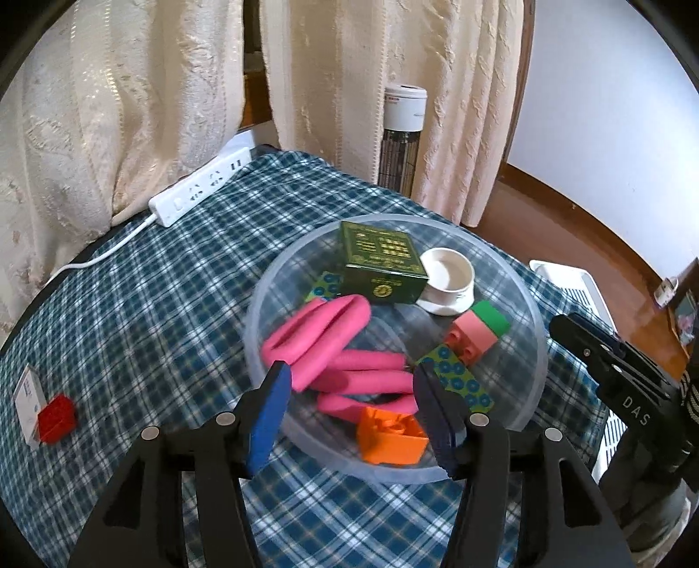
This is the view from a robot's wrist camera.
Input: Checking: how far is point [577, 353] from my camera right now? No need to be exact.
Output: The z-distance from the camera to point [577, 353] is 5 inches.
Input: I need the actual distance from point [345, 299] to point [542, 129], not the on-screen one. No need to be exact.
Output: Between point [345, 299] and point [542, 129], the distance is 96 inches.
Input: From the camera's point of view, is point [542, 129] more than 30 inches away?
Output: yes
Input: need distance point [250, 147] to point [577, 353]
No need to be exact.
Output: Point [250, 147] and point [577, 353] sit about 24 inches from each other.
